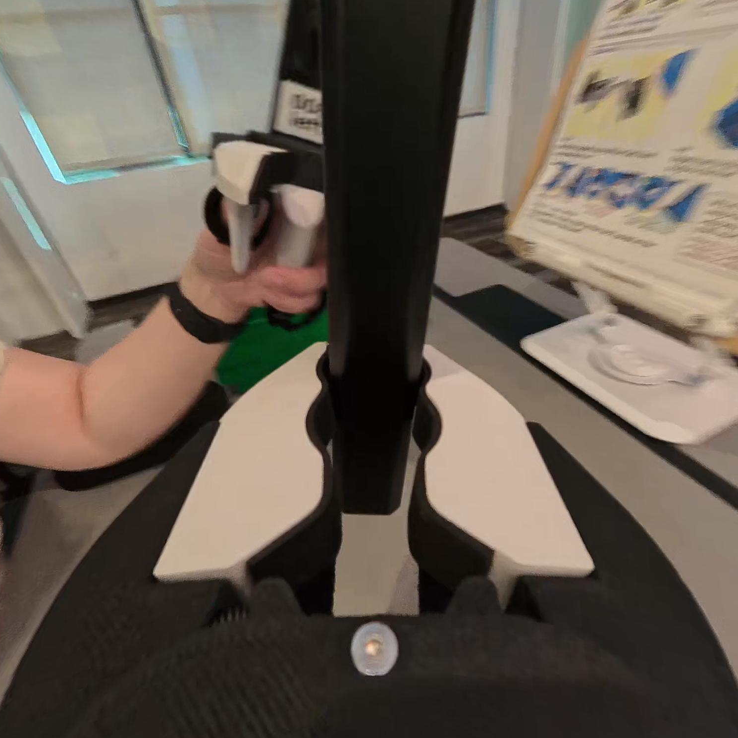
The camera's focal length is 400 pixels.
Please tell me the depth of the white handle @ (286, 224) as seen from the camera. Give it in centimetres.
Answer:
Depth: 25.4 centimetres.
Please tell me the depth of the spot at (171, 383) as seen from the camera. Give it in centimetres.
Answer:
Depth: 37.1 centimetres.
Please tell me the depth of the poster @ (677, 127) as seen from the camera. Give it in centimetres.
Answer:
Depth: 32.6 centimetres.
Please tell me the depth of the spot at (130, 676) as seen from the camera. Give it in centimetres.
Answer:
Depth: 4.9 centimetres.
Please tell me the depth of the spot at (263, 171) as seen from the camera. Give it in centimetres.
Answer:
Depth: 16.4 centimetres.
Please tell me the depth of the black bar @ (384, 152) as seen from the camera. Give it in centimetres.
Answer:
Depth: 7.2 centimetres.
